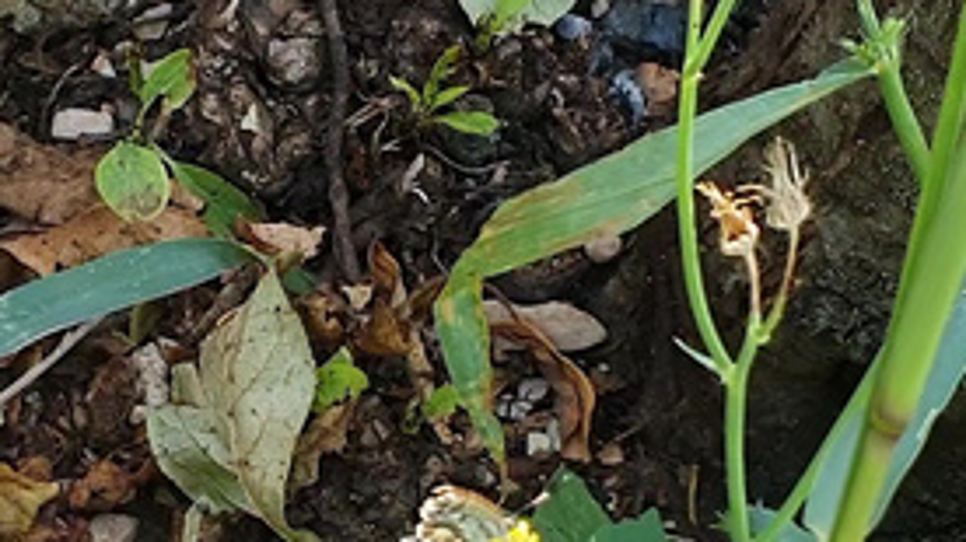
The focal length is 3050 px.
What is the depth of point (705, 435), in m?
0.820
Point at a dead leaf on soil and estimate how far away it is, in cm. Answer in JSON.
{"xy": [99, 239], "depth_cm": 85.9}
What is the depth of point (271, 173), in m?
0.868
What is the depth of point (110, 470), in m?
0.826
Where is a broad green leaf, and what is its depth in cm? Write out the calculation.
Location: (593, 218)
Edges: (442, 340), (852, 61)
Apparent span = sqrt((852 - 442)**2 + (340 - 61)**2) = 496 px
True span ~ 10.4 cm
Distance = focal length * true span / apparent span = 3050 * 10.4 / 496 = 64.0 cm
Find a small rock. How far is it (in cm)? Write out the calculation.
Location: (554, 323)
Edges: (484, 305), (607, 333)
Apparent span = sqrt((607 - 484)**2 + (333 - 305)**2) = 126 px
True span ~ 3.5 cm
Distance = focal length * true span / apparent span = 3050 * 3.5 / 126 = 84.7 cm
